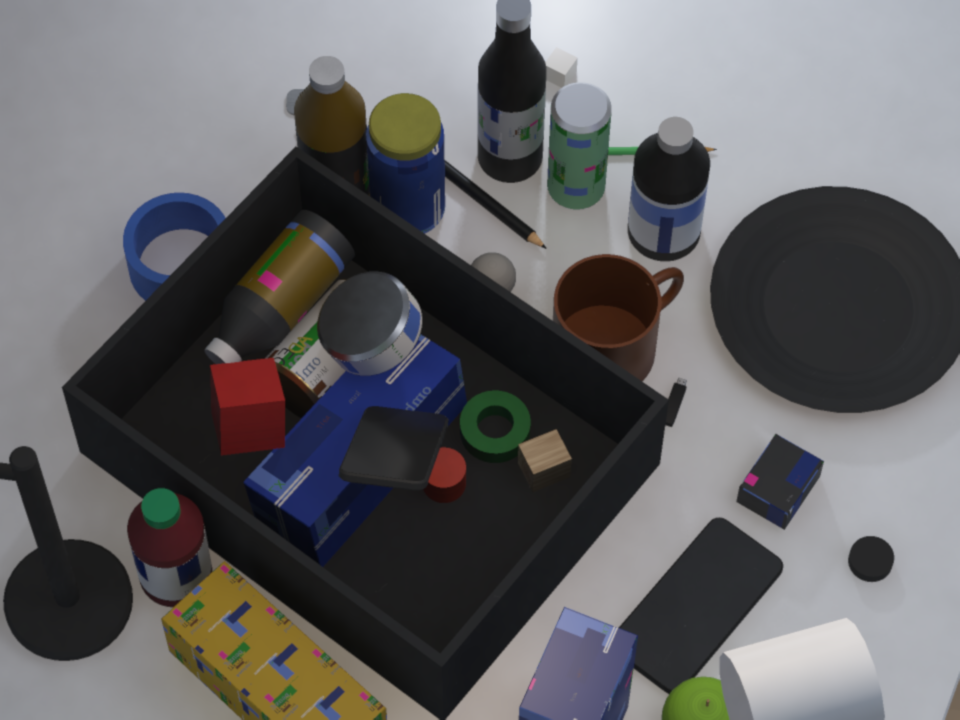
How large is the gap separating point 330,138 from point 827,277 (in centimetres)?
46.2

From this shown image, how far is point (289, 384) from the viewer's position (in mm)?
2336

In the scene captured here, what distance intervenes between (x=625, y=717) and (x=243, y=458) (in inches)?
15.72

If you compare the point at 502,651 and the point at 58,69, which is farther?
the point at 58,69

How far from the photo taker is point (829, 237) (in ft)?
8.11

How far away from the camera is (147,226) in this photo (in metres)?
2.45

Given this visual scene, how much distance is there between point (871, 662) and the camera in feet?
5.93

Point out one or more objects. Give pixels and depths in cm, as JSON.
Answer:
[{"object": "cylinder", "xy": [447, 477], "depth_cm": 232.4}, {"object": "phone", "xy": [700, 603], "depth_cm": 229.8}]

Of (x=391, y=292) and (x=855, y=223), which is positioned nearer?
(x=391, y=292)

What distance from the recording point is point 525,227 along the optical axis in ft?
8.09

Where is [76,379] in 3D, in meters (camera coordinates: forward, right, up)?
(2.270, -0.333, -0.016)

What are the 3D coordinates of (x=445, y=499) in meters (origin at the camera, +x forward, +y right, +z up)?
(2.341, -0.029, -0.119)

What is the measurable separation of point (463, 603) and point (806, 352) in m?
0.38

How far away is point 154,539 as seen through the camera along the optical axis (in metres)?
2.21

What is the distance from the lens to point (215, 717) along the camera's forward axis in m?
2.26

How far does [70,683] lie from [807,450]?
657 millimetres

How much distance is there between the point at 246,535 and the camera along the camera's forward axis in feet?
7.33
